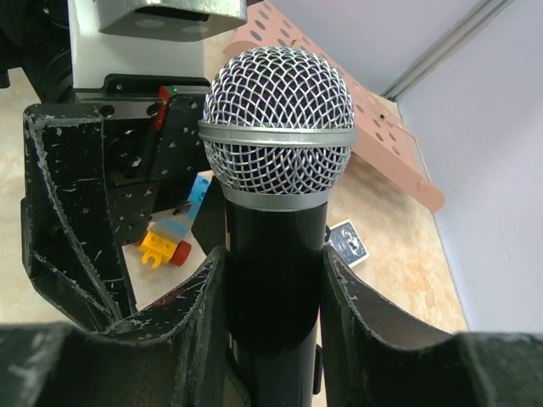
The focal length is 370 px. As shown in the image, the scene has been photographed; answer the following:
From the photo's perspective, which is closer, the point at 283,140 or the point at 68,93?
the point at 283,140

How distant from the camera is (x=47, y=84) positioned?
0.188 meters

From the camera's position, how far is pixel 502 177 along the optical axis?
0.634 meters

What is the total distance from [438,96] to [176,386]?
2.803ft

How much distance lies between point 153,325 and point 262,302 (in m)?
0.049

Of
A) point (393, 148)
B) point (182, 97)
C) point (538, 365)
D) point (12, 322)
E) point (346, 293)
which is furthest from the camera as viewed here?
point (393, 148)

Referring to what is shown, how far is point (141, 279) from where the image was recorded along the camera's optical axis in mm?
375

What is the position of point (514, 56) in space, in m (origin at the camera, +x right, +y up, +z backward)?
(0.448, 0.271, -0.650)

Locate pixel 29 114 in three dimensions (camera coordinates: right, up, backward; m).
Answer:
(-0.078, 0.029, -0.121)

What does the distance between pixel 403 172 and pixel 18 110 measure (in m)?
0.483

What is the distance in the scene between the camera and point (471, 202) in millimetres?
677

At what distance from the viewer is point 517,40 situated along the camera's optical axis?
65.1 cm

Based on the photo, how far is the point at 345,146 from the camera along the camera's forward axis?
10.8 cm

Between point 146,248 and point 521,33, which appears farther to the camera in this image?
point 521,33

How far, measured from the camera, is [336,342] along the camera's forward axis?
94mm

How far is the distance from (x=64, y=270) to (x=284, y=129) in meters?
0.129

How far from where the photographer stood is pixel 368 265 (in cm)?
55.3

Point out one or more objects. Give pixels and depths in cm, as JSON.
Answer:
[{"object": "dark microphone", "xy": [277, 143], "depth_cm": 9.7}]
